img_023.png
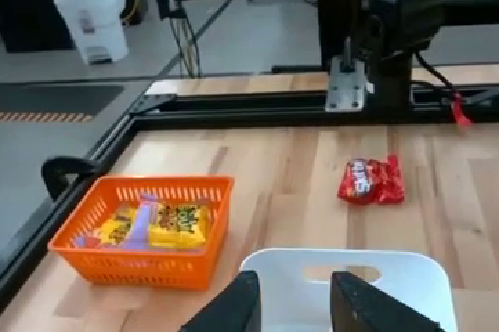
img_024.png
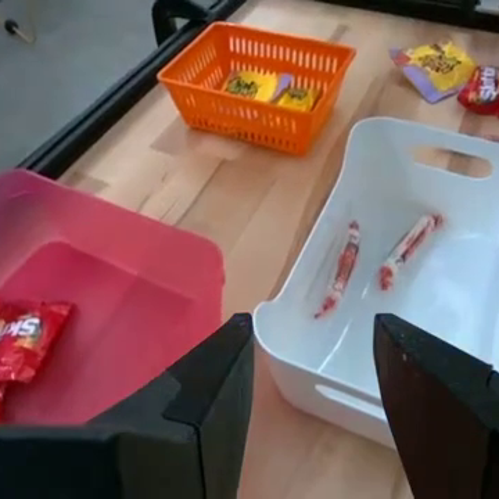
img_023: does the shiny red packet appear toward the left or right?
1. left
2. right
2. right
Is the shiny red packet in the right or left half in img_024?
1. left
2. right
1. left
